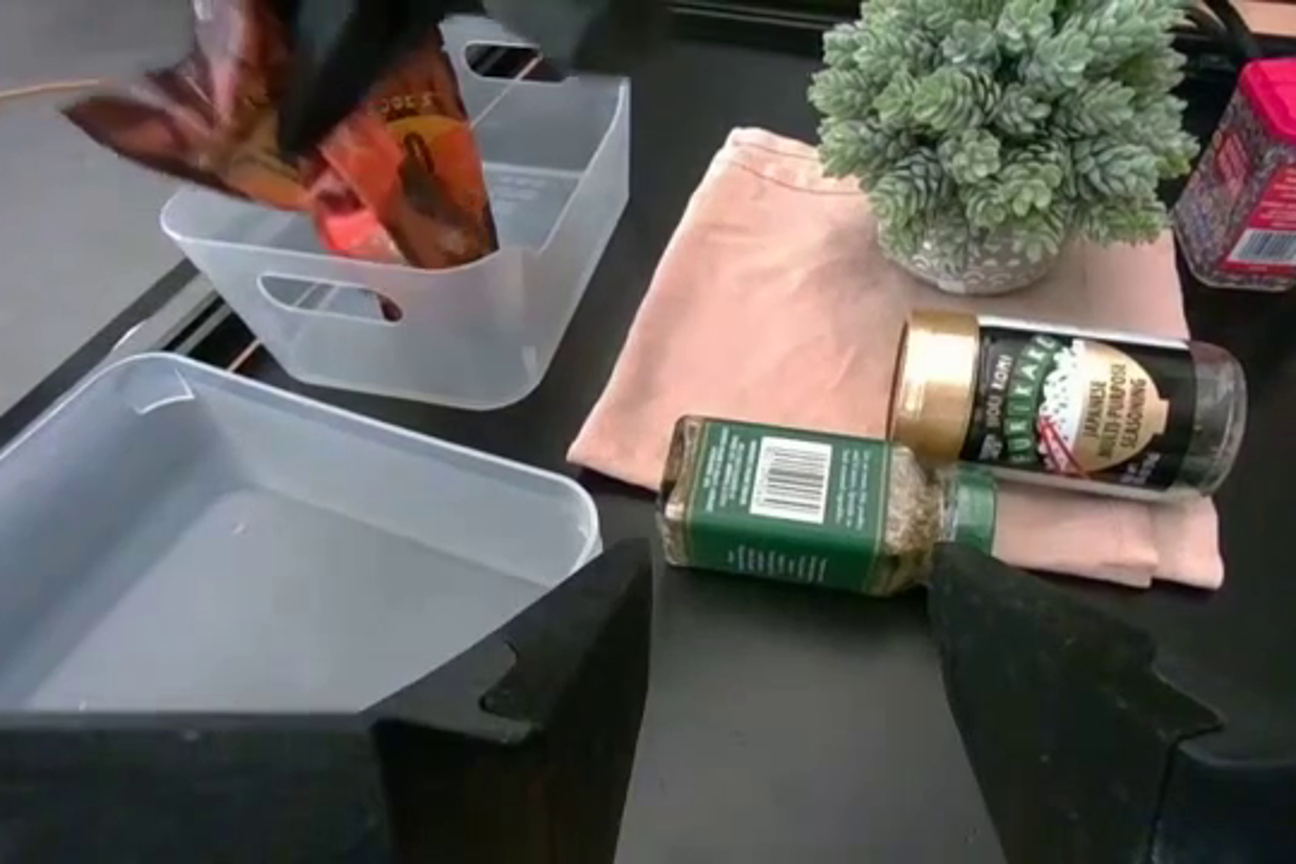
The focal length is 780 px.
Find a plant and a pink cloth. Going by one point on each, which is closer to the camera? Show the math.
Plant: pixel (994, 104), depth ≈ 28.1 cm
Pink cloth: pixel (766, 332), depth ≈ 35.3 cm
Comparison: 28.1 < 35.3
Closer: plant
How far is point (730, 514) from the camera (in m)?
0.249
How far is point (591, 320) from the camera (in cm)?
36.8
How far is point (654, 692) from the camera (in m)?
0.255
